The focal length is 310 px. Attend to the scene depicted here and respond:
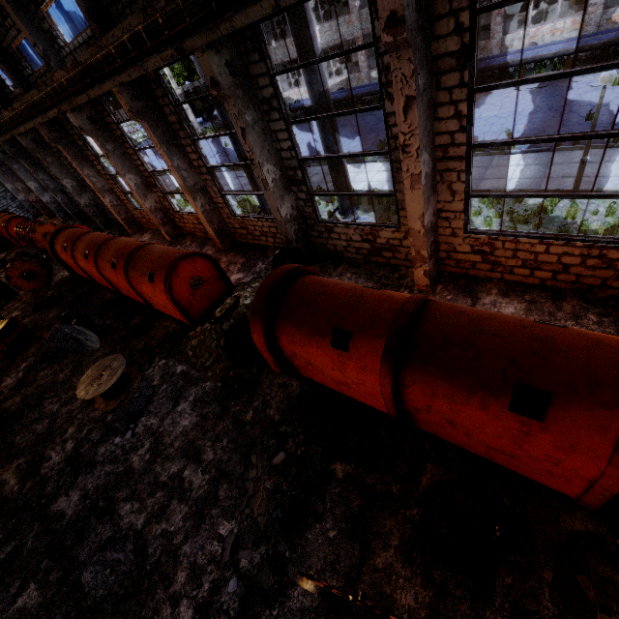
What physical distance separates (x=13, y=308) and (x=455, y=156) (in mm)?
22494

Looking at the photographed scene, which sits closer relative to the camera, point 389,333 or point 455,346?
point 455,346

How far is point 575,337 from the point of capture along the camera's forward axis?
4.29m

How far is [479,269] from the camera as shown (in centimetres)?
808

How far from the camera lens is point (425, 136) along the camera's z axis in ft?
19.8

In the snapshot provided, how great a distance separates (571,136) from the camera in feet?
17.3

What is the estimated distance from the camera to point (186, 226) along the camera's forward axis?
1598 cm

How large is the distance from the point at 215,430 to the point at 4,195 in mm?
38111

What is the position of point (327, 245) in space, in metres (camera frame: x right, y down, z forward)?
(0.62, -2.24, 10.78)

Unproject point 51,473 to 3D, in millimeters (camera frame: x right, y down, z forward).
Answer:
(-6968, 4432, 8367)

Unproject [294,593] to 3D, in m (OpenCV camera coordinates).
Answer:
(-0.24, 4.59, 5.00)

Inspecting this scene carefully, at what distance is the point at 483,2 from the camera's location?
35188 millimetres

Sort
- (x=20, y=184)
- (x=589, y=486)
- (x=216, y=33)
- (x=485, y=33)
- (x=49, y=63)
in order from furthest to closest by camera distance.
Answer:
(x=20, y=184) → (x=485, y=33) → (x=49, y=63) → (x=216, y=33) → (x=589, y=486)

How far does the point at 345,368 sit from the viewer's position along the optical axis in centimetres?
603

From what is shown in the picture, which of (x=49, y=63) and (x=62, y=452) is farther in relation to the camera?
(x=49, y=63)

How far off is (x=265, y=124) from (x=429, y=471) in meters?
9.15

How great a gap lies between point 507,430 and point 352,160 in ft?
54.1

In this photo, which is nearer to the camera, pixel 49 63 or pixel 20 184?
pixel 49 63

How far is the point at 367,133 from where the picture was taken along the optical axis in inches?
782

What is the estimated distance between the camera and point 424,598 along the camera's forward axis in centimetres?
451

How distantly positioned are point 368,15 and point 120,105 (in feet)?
257

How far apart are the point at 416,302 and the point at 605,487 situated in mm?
3433

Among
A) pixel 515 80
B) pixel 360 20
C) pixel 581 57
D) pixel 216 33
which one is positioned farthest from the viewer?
pixel 360 20
